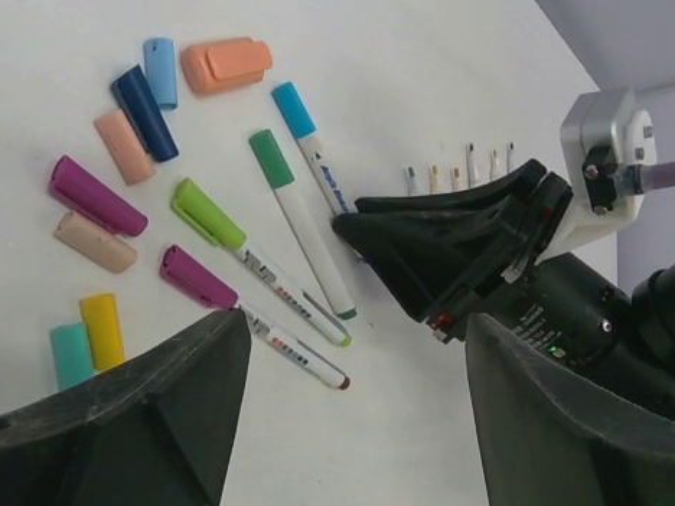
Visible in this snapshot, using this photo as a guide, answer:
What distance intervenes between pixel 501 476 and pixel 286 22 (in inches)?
11.52

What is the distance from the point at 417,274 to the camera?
1.059ft

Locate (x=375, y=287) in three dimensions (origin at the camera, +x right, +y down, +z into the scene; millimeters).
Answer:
(26, 23, 378)

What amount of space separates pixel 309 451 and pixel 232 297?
108 mm

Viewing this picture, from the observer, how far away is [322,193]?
34.4cm

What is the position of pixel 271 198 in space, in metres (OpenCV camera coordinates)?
(-0.036, -0.030, 0.313)

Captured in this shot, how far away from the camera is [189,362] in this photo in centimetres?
10.6

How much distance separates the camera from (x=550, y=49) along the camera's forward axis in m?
0.661

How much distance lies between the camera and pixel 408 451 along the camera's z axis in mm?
394

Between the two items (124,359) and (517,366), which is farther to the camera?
(124,359)

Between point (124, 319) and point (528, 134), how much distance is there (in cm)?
48.1

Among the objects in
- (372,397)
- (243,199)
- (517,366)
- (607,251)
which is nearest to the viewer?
(517,366)

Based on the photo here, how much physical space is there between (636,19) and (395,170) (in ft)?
1.752

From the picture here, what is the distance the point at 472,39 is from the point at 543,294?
1.032ft

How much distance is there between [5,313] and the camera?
0.211 m

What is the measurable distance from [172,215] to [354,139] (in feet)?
0.485

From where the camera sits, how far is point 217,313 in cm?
13.8

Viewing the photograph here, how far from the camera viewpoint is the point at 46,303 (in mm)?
222

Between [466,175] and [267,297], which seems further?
[466,175]

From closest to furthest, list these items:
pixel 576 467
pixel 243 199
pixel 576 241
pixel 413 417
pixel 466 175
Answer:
pixel 576 467 < pixel 576 241 < pixel 243 199 < pixel 413 417 < pixel 466 175

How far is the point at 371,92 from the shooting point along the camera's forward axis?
1.273 feet

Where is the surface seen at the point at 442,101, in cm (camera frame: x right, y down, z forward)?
(8.6, -12.4, 46.0)

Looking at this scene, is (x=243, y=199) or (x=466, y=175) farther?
(x=466, y=175)
